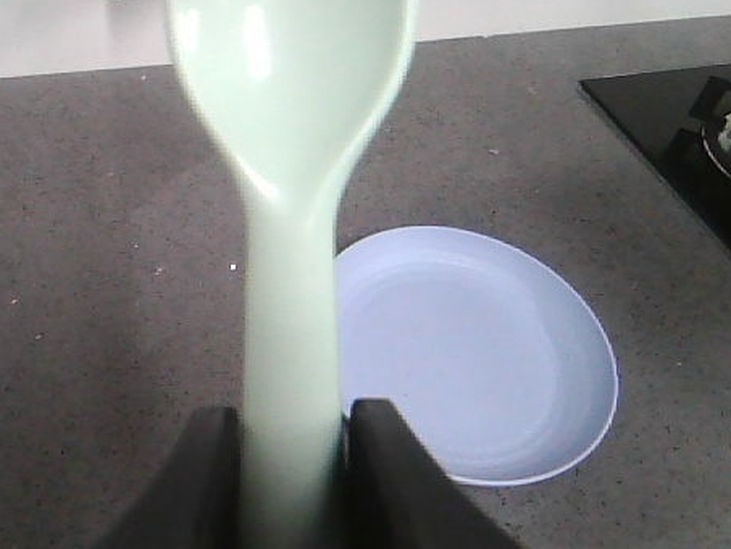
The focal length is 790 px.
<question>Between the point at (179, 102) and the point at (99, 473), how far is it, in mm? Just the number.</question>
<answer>382</answer>
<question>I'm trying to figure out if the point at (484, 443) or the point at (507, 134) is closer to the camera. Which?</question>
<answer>point at (484, 443)</answer>
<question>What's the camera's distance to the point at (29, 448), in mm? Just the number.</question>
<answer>485</answer>
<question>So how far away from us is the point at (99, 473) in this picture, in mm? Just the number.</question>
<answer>483</answer>
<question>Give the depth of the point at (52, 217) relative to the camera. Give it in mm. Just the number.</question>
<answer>615</answer>
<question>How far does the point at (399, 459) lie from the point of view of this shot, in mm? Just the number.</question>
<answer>97</answer>
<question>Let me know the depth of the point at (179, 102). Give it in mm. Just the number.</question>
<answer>736</answer>
